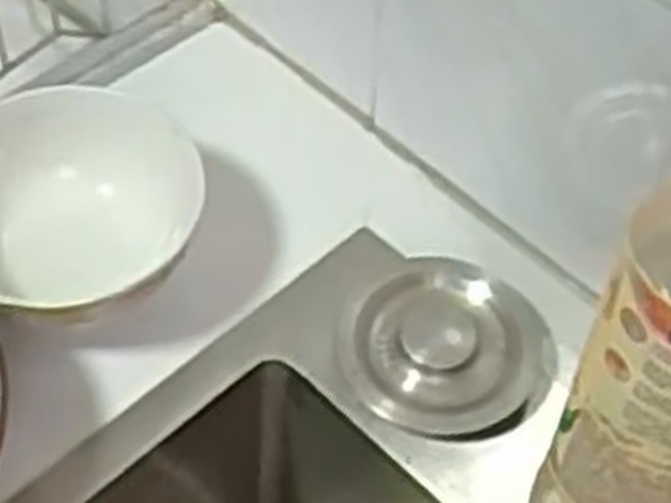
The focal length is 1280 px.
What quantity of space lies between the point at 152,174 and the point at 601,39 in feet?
0.690

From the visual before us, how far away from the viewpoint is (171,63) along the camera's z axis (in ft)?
2.093

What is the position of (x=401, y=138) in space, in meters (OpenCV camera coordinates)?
(0.033, -0.056, 0.631)

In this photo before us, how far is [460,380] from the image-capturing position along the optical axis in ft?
1.721

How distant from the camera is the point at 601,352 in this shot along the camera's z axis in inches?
15.54

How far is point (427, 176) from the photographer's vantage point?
0.602 m

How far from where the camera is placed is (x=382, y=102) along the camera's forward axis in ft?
2.019

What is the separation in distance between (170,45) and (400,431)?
243mm

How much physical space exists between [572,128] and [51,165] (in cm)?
24.7

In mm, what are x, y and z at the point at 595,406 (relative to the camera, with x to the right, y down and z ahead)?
(82, 49, 408)

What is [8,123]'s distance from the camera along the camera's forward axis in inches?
21.43

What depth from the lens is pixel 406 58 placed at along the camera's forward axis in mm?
592

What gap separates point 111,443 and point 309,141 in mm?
176

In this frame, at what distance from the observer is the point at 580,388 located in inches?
16.24

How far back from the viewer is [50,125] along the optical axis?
544 millimetres

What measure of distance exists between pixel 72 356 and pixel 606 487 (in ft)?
0.743

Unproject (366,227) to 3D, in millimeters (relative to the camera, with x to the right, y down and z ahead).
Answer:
(14, -11, 582)

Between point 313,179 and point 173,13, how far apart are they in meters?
0.133
